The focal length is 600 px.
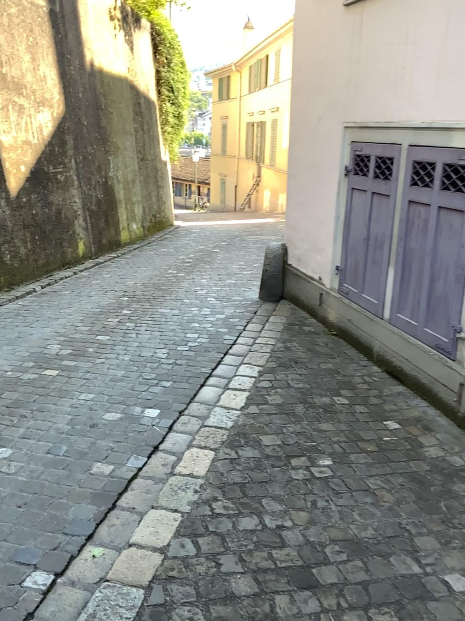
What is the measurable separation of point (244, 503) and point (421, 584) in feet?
2.31

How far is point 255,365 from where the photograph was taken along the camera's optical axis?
3.97 meters

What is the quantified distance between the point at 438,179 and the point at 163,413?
203 centimetres

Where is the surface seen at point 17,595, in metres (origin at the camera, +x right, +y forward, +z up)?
(-0.69, 1.90, -0.91)

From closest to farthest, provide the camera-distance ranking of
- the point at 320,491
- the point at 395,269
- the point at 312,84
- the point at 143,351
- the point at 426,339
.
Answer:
1. the point at 320,491
2. the point at 426,339
3. the point at 395,269
4. the point at 143,351
5. the point at 312,84

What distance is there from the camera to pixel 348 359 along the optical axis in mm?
4173

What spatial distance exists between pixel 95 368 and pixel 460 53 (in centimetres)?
280

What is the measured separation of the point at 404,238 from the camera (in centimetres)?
379

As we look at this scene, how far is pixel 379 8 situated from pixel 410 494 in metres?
3.03

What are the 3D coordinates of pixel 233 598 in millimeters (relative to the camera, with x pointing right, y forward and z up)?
(2, 1906, -912)

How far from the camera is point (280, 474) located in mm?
2642

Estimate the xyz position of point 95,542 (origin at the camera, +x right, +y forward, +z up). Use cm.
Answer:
(-50, 217, -84)

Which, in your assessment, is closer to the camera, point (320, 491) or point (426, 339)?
point (320, 491)

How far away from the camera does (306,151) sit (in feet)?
16.3

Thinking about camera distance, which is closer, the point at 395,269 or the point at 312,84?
the point at 395,269

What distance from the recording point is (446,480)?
9.08 ft

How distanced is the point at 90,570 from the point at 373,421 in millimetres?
1785

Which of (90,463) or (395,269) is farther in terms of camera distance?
(395,269)

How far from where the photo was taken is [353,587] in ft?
6.67

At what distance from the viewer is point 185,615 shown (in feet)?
5.97

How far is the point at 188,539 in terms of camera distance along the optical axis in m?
2.15

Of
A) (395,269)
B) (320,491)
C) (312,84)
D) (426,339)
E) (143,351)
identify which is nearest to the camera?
(320,491)

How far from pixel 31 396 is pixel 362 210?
2.56 meters
